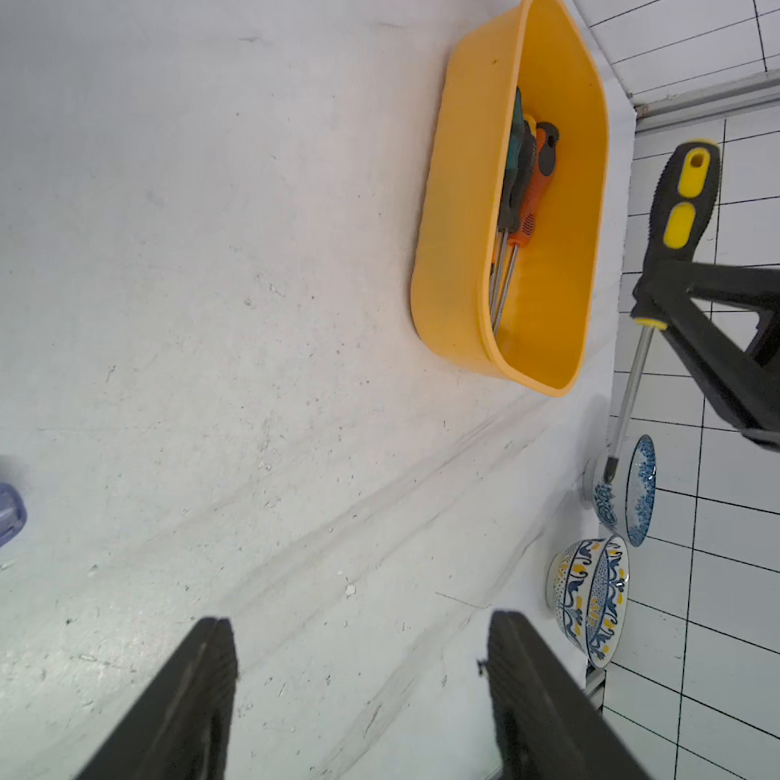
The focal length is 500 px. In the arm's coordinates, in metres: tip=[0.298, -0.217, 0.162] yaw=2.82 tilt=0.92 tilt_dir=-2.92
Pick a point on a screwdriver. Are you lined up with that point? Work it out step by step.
Screwdriver: pixel (544, 148)
Going straight down, the gripper lands at: (61, 477)
Offset right in the image ~ 0.353 m
Offset up in the image ~ 0.188 m
Image right, in the arm's axes = (cos(yaw), sin(yaw)) = (cos(2.82), sin(2.82)) = (-0.949, 0.316)
Image up, in the arm's axes = (-sin(yaw), cos(yaw)) = (-0.316, -0.949)
Move = offset right * image right + offset up * image up = 0.353 * (-0.949, 0.316) + 0.188 * (-0.316, -0.949) = (-0.394, -0.067) m
Goal = tip + move = (0.298, -0.217) + (-0.394, -0.067) = (-0.096, -0.284) m
Length of the move = sqrt((-0.394)**2 + (-0.067)**2) = 0.400 m
Lined up (within 0.02 m)? 0.400 >= 0.02, so no
